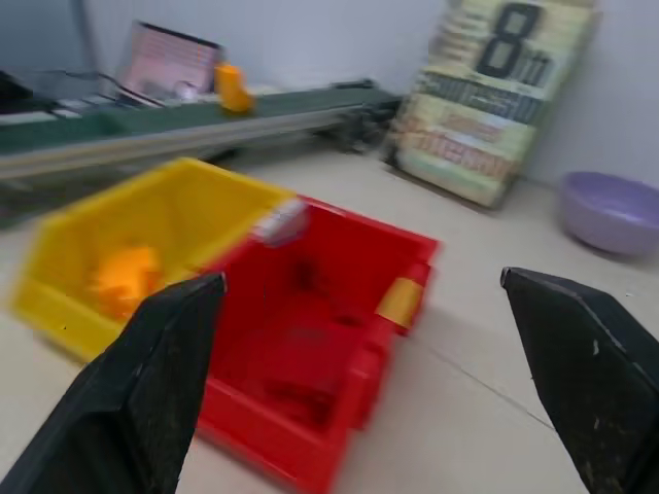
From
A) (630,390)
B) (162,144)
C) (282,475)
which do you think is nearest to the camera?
(630,390)

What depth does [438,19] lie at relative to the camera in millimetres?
614

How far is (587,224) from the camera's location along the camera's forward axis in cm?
44.0

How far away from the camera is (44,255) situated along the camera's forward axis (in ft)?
0.82

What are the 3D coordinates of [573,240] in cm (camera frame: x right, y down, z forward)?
(29.2, -0.7, 47.2)

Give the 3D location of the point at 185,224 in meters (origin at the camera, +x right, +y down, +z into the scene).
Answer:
(-0.123, -0.019, 0.362)

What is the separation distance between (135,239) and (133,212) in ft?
0.07

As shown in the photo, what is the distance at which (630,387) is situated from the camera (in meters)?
0.06

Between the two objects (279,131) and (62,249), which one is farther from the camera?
(279,131)

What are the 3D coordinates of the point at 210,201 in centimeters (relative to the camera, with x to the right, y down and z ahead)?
(-9.8, -3.9, 35.2)

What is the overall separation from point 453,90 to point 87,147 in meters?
0.43

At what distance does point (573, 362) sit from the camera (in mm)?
74

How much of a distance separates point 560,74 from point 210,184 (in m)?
0.40

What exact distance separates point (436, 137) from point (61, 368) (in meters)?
0.47

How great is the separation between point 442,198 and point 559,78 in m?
0.18

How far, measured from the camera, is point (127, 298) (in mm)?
264

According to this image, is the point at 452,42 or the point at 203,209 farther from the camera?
the point at 452,42

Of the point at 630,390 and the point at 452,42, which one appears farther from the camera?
the point at 452,42

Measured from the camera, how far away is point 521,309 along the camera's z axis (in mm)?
94

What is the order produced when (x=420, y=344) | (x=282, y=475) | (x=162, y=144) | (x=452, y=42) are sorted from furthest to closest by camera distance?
1. (x=452, y=42)
2. (x=162, y=144)
3. (x=420, y=344)
4. (x=282, y=475)

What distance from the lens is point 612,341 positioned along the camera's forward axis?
0.214 ft

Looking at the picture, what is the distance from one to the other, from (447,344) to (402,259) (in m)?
0.08

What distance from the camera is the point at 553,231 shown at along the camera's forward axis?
1.595 feet
